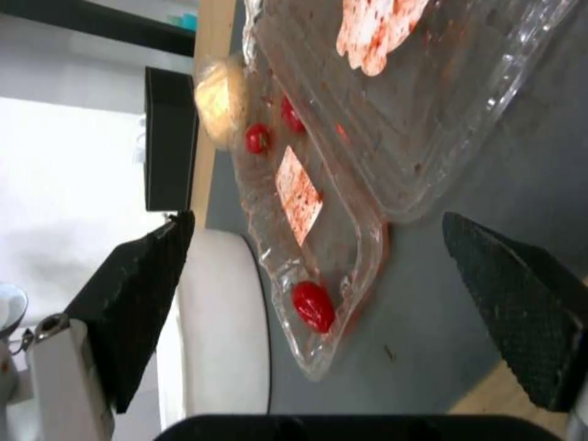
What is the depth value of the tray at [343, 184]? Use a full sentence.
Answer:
In this image, the depth of the tray at [343, 184] is roughly 18.7 cm.
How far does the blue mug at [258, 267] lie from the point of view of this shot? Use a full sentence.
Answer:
I don't see any blue mug in this image.
